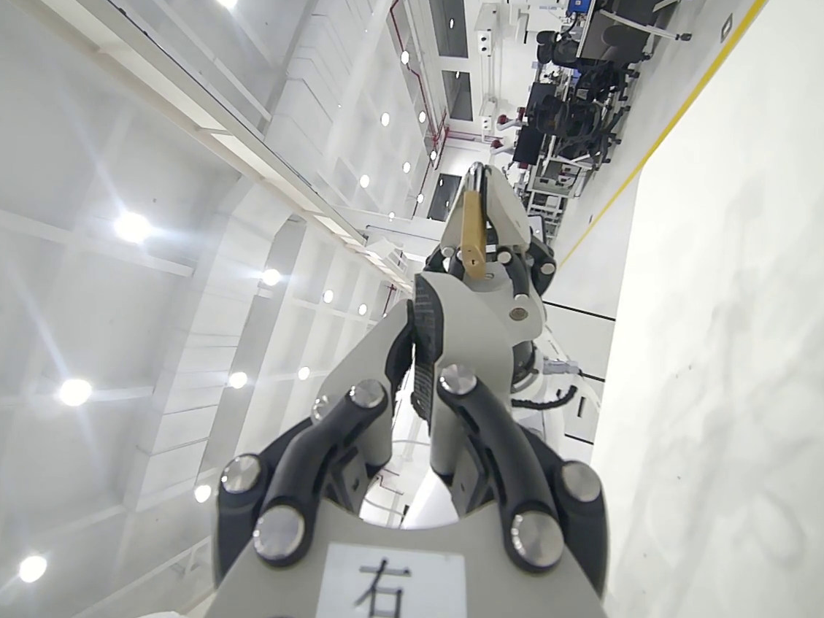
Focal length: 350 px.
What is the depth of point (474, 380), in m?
0.09
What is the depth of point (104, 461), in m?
2.98
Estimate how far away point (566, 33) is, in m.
3.44
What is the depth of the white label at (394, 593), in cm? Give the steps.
True span ~ 2.2 cm
Edge pixels: (321, 586), (465, 600)
Apparent span = sqrt((465 - 321)**2 + (600 - 586)**2) = 145 px
Depth = focal length * true span / apparent span = 350 * 2.2 / 145 = 5.3 cm
